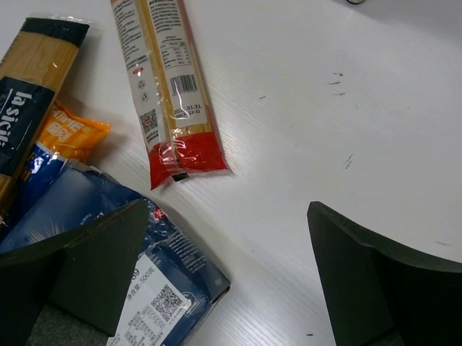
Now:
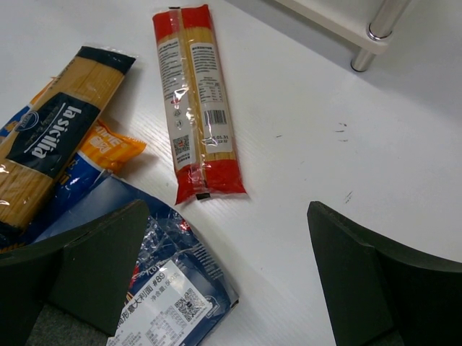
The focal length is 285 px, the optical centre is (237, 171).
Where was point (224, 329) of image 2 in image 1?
[217, 317]
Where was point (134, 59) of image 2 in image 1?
[88, 26]
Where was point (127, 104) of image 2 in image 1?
[89, 81]
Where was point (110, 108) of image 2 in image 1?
[69, 86]
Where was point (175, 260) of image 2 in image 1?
[149, 254]
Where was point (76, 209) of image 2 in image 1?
[38, 208]
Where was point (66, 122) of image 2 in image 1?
[16, 111]
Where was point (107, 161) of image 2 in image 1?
[70, 150]
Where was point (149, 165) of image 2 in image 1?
[121, 147]
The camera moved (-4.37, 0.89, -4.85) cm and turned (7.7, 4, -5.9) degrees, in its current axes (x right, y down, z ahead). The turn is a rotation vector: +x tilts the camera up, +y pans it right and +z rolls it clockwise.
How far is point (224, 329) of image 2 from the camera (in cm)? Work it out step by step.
Match in image 1: (217, 317)
Lens distortion: small
Without the rotation = (217, 317) rotated by (-7.7, -4, 5.9) degrees = (176, 367)
Disparity in x = 176 − 224 = -48 px
Pixels from centre = 176 − 237 = -61 px
Depth = (focal length × move right − pixels from centre × move ahead) / disparity = (285 × (-4.37) − (-61) × (-4.85)) / (-48) = (-1245.45 − 295.85) / (-48) = -1541.3 / (-48) = 32.1 cm
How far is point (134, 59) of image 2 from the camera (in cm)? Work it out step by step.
Match in image 1: (88, 26)
Lens distortion: small
Without the rotation = (88, 26) rotated by (-7.7, -4, 5.9) degrees = (85, 52)
Disparity in x = 85 − 134 = -49 px
Pixels from centre = 85 − 237 = -152 px
Depth = (focal length × move right − pixels from centre × move ahead) / disparity = (285 × (-4.37) − (-152) × (-4.85)) / (-49) = (-1245.45 − 737.2) / (-49) = -1982.65 / (-49) = 40.5 cm
